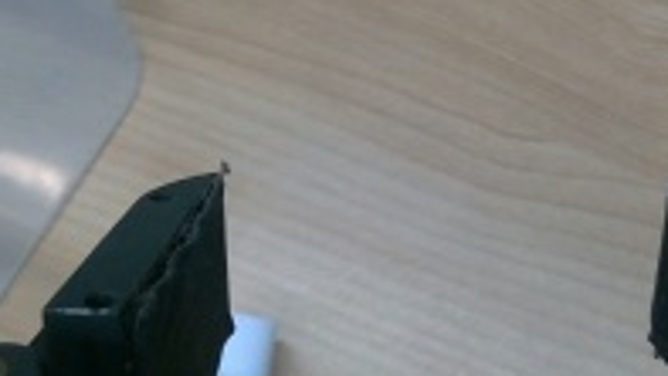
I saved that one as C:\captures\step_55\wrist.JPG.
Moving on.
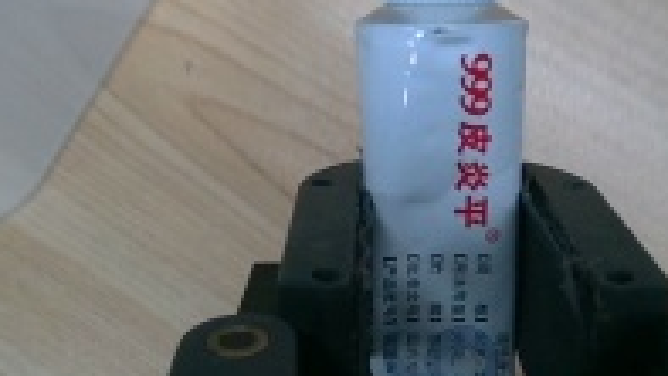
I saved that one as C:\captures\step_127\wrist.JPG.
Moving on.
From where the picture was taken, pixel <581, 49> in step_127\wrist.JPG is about 16.1 cm away.
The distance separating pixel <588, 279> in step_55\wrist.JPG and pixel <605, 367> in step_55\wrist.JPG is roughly 2.4 cm.
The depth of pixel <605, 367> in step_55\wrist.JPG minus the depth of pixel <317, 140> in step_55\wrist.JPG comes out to -3.1 cm.
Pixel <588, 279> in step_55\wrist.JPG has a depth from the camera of 19.9 cm.
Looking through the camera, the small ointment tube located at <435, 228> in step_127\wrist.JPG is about 9.0 cm away.
